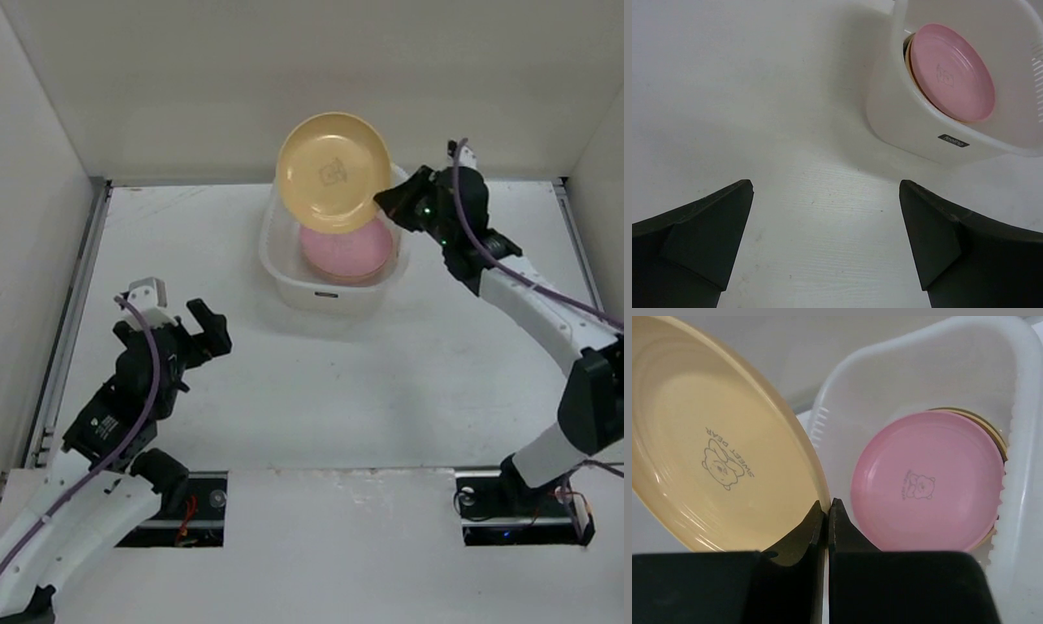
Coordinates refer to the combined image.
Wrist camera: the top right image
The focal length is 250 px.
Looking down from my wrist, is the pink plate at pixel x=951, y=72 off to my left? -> nope
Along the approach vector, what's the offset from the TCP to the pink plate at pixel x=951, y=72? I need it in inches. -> 13.4 in
